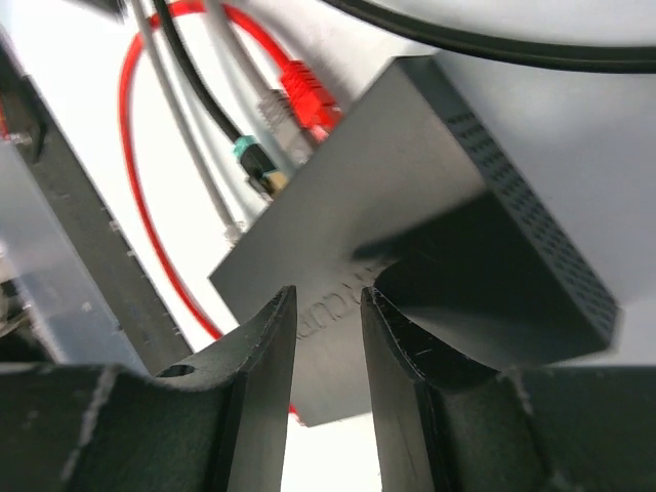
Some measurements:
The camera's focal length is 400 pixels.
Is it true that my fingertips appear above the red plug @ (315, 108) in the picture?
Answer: No.
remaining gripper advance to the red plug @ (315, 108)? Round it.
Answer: Approximately 5 centimeters.
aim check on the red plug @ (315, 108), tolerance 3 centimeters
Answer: no
